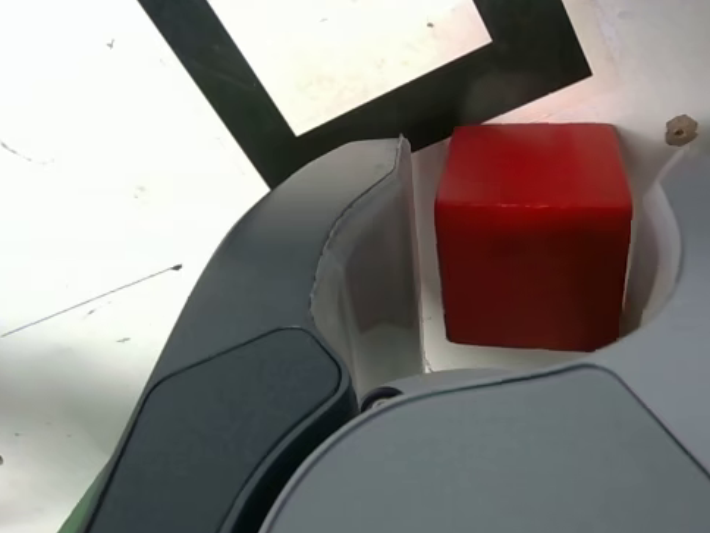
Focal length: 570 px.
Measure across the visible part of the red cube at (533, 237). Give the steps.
Real size ≈ 5.5 cm
Edges: (533, 124), (533, 348)
Size in the image = 348 - 124 = 224 px
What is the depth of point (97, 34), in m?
0.159
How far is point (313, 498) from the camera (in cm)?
5.4
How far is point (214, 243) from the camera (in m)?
0.190
